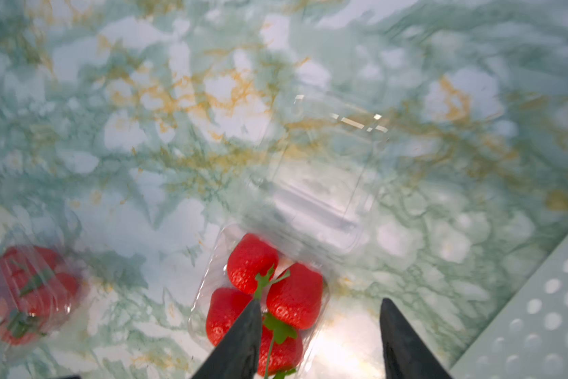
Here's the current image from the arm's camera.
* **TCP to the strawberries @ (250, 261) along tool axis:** 0.067 meters
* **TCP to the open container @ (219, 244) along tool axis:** 0.099 meters
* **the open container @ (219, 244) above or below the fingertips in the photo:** above
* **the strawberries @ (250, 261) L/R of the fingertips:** left
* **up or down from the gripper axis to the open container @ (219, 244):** down
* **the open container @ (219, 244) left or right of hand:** left
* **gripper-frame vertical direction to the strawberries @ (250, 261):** down
